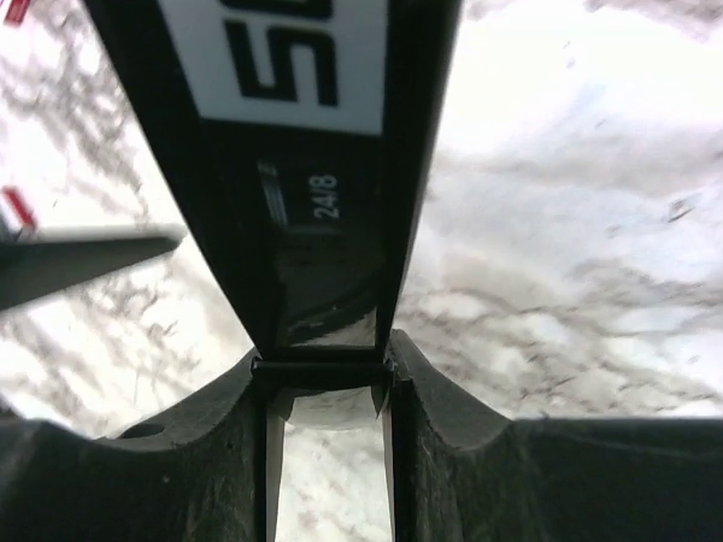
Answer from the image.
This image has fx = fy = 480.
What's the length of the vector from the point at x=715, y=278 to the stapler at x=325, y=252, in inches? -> 7.3 in
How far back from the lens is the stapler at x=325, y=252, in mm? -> 80 mm
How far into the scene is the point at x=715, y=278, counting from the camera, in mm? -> 192 mm
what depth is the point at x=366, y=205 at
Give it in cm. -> 7.0 cm
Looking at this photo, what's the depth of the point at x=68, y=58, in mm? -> 326 mm
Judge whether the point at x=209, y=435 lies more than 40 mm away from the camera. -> Yes
